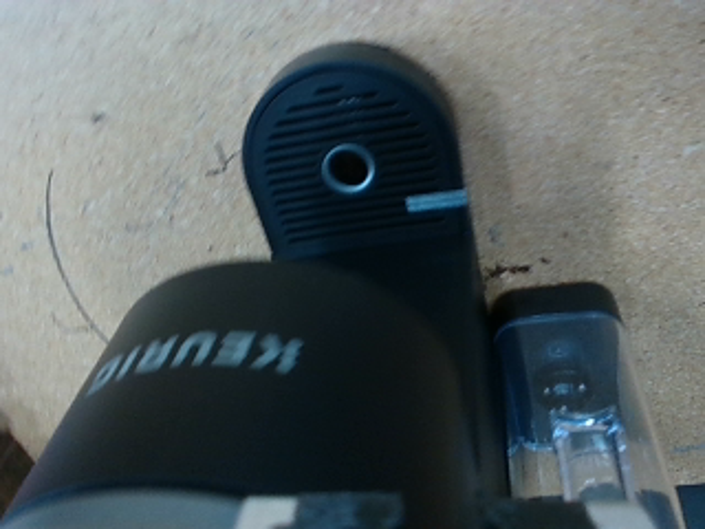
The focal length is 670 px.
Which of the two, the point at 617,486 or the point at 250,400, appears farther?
the point at 617,486

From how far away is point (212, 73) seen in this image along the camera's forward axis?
37.4cm

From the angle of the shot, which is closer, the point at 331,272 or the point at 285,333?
the point at 285,333

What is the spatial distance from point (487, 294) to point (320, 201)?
0.439ft

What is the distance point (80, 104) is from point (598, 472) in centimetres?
33.5

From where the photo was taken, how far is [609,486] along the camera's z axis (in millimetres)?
263

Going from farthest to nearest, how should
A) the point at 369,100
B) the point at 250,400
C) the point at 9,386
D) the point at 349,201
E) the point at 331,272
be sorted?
the point at 9,386
the point at 349,201
the point at 369,100
the point at 331,272
the point at 250,400

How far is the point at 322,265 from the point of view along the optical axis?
0.389m

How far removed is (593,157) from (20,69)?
1.073 feet

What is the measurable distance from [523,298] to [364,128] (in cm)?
15.6

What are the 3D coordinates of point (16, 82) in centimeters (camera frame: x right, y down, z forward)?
(-20.0, -10.4, 39.0)

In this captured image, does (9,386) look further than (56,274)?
Yes

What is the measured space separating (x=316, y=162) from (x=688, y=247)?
227mm

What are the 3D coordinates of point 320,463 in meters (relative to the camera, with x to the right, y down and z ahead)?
(-0.009, 0.043, 0.145)

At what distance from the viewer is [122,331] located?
197 millimetres

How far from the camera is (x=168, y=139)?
1.313 ft

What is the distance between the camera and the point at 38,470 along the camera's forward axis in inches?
6.30

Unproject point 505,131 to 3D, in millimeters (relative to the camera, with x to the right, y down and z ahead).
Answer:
(78, -73, 374)

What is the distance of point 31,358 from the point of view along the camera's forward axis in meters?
0.521

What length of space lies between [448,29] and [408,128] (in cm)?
5.4

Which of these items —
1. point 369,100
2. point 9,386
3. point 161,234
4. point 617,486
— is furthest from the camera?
point 9,386

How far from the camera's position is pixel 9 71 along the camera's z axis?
386 millimetres

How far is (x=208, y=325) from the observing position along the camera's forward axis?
0.571 feet
